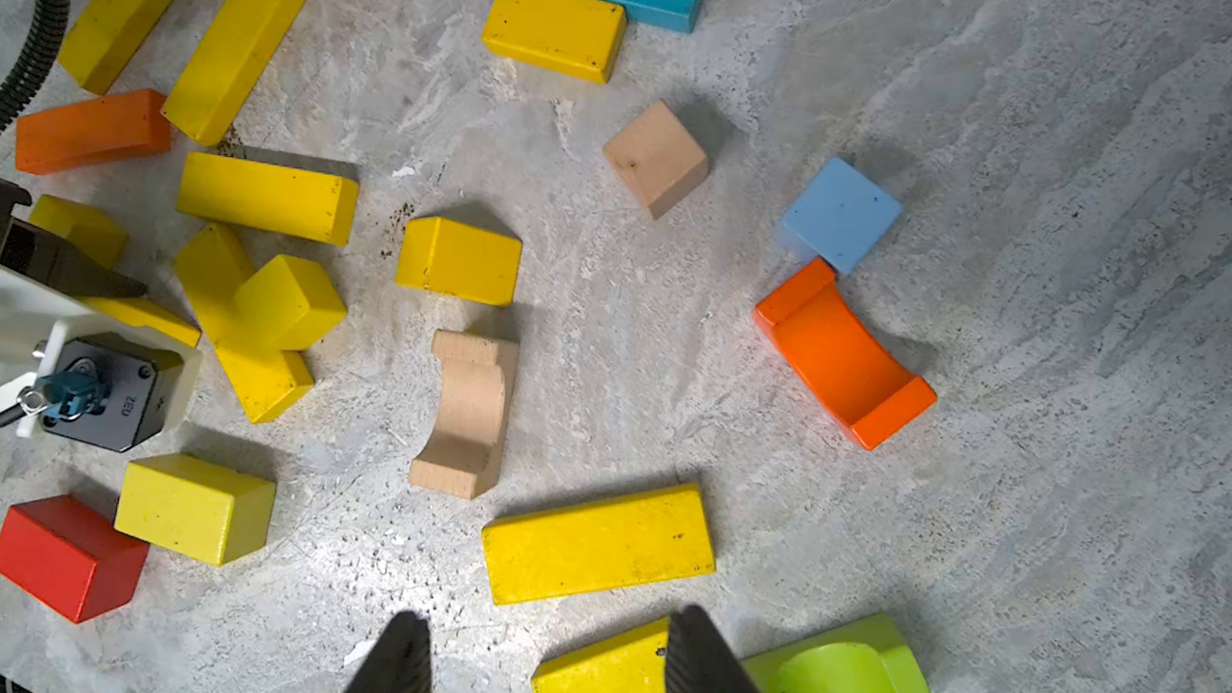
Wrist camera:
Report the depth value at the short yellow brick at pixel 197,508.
roughly 279 millimetres
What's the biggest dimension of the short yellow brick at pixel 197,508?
roughly 66 millimetres
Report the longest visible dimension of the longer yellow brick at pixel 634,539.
roughly 89 millimetres
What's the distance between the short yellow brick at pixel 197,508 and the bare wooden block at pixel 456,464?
roughly 119 millimetres
